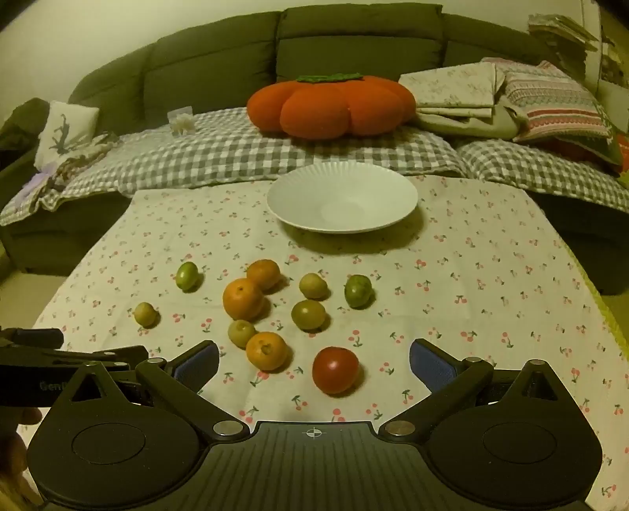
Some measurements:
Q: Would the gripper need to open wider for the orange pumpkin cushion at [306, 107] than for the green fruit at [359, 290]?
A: Yes.
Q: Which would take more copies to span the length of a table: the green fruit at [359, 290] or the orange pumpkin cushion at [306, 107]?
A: The green fruit.
